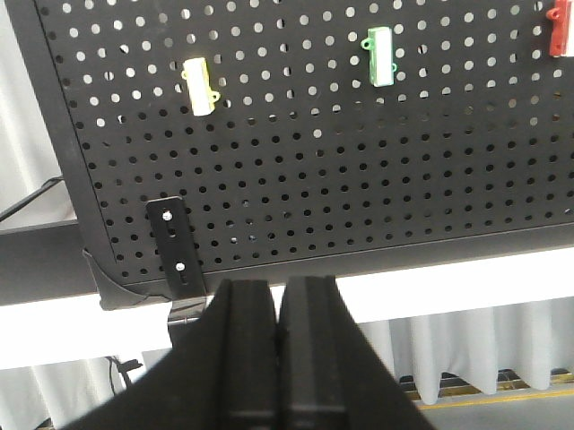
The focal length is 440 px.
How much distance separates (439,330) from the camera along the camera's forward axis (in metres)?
1.200

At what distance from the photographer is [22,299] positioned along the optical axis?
422mm

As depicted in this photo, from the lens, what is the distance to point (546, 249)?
0.370 metres

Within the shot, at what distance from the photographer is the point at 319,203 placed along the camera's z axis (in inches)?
13.93

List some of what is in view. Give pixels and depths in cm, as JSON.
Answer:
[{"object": "green switch", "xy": [381, 55], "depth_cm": 29.9}, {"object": "yellow switch", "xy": [201, 86], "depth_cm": 30.8}]

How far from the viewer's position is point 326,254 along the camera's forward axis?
37.1 centimetres

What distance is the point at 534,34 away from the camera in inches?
12.29

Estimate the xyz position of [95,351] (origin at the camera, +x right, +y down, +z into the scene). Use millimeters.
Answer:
(-153, 130, 372)

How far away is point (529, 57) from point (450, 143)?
0.259 ft

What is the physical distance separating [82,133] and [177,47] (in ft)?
0.322

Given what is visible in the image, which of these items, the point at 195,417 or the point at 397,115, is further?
the point at 397,115

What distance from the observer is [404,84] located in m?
0.323

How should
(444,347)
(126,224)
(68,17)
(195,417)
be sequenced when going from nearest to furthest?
(195,417) → (68,17) → (126,224) → (444,347)

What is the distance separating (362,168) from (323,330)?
27.2 cm

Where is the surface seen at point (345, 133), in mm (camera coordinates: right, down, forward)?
(51, -49, 335)

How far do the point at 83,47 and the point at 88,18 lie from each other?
0.80 inches

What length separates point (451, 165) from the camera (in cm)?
34.3

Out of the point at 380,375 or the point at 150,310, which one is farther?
the point at 150,310
